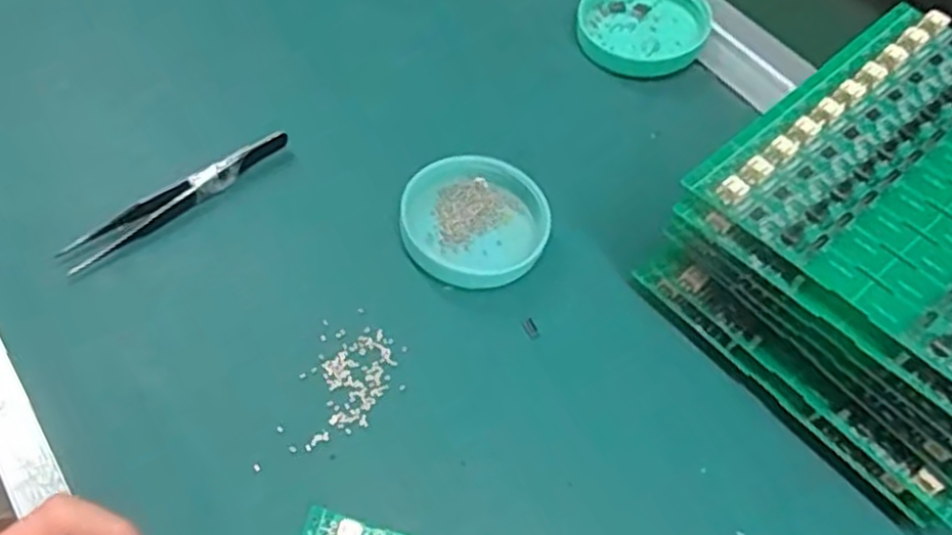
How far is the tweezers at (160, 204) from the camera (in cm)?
36.1
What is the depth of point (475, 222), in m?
0.345
